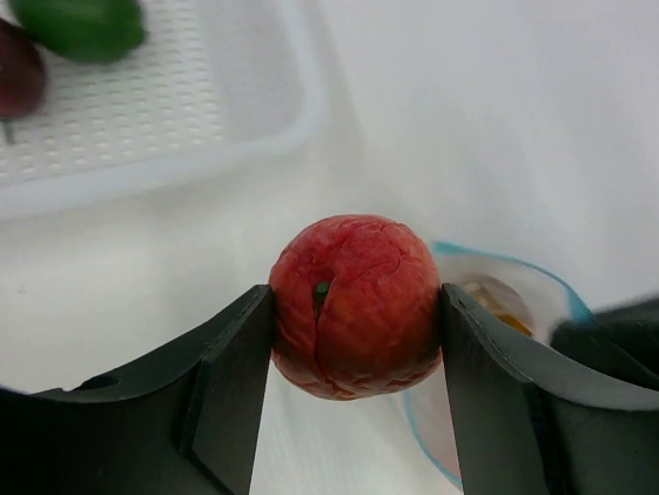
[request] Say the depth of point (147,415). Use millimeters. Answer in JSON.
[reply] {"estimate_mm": 62}
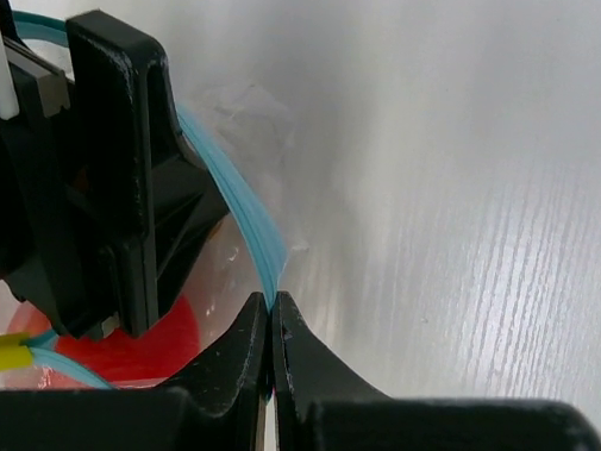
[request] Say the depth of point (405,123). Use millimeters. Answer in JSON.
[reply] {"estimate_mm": 217}
